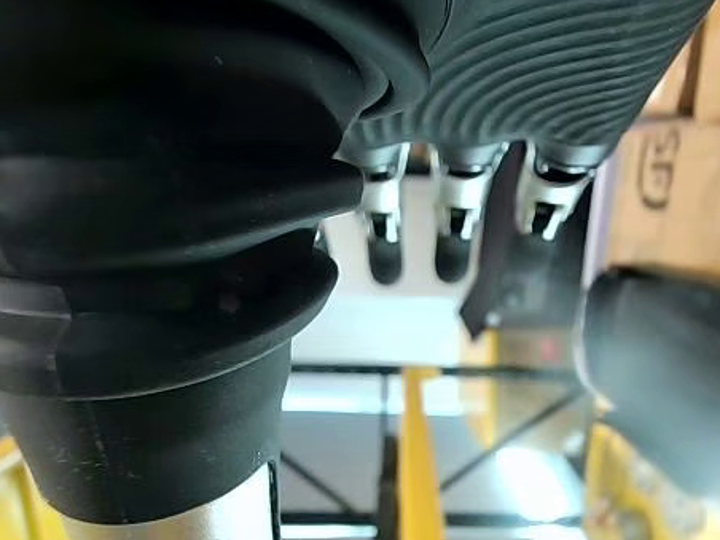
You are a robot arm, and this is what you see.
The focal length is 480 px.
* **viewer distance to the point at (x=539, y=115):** 0.09 metres
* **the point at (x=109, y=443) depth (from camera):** 0.06 metres
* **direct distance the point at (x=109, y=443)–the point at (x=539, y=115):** 0.09 metres
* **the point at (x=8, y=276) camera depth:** 0.05 metres
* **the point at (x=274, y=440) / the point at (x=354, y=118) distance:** 0.05 metres
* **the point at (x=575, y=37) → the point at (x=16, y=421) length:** 0.09 metres
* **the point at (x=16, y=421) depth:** 0.06 metres
